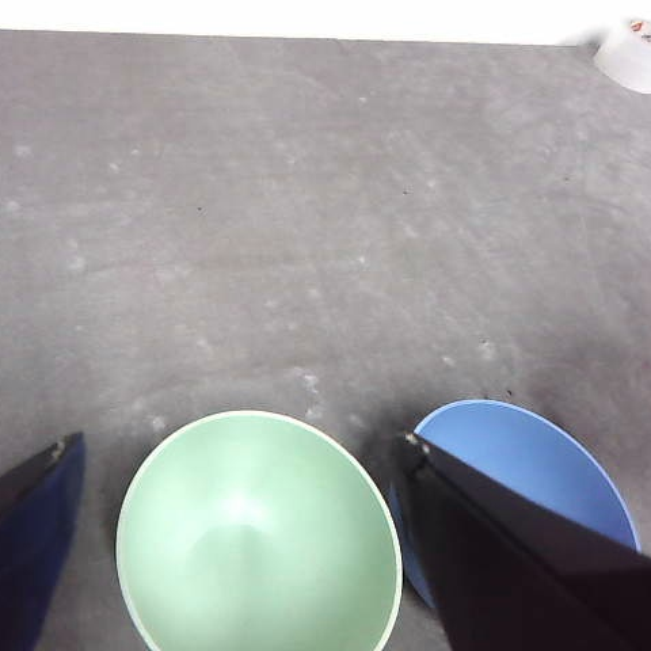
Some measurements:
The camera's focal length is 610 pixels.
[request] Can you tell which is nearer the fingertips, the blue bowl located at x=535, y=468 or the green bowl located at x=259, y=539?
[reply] That's the green bowl.
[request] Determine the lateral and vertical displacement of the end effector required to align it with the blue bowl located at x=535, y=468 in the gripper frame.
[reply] Move the gripper 20.2 cm right and 16.8 cm down.
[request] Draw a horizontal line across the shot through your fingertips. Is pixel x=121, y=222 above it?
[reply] Yes.
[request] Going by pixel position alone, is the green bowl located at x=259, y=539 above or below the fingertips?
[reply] The green bowl located at x=259, y=539 appears below the fingertips in the frame.
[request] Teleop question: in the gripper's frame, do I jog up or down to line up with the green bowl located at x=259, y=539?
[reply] Move the gripper down.
